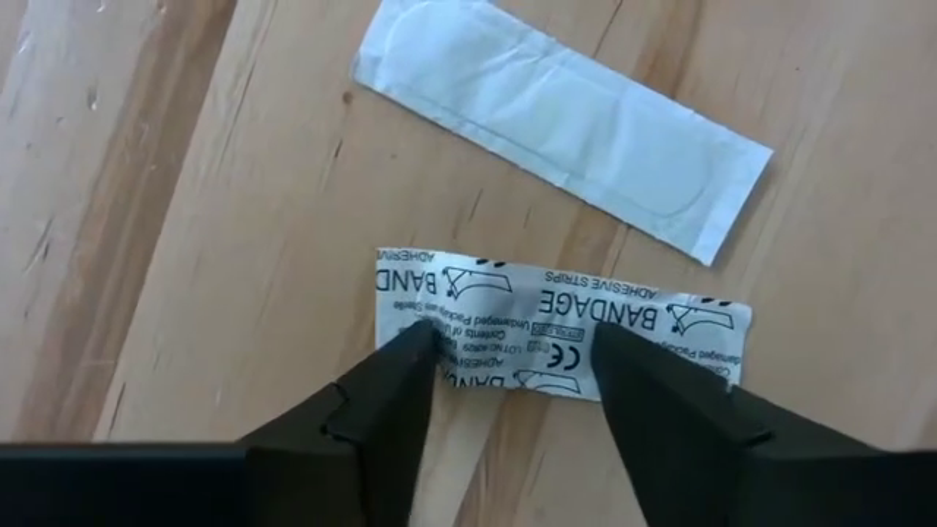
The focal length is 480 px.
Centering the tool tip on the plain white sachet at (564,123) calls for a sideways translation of 1 centimetre right.
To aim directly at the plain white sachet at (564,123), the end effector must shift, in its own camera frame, up.
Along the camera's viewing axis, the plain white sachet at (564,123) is 10 centimetres out.
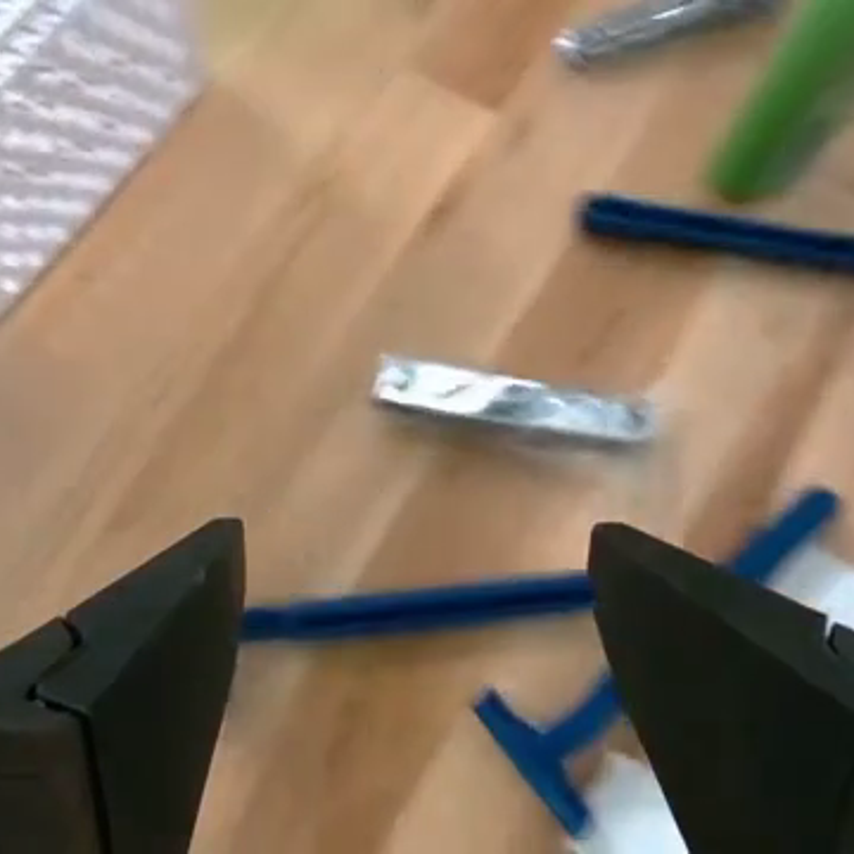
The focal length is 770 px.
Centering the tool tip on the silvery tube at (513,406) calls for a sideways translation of 4 centimetres right.
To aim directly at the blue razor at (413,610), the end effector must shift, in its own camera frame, down.
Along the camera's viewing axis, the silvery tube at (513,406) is 22 centimetres out.
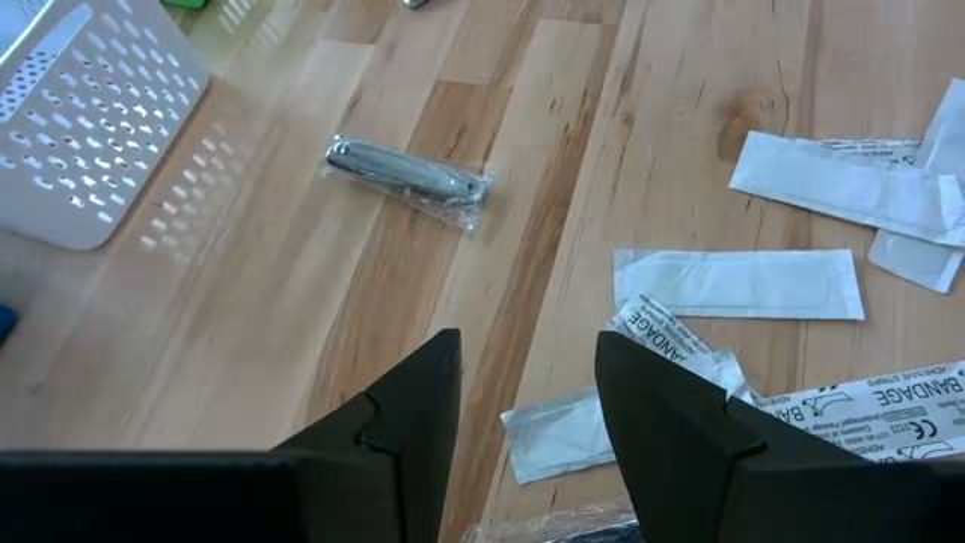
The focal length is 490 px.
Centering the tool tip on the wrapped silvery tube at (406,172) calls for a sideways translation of 5 centimetres left.
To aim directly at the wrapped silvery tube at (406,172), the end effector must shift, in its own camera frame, up.
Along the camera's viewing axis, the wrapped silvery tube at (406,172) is 23 centimetres out.
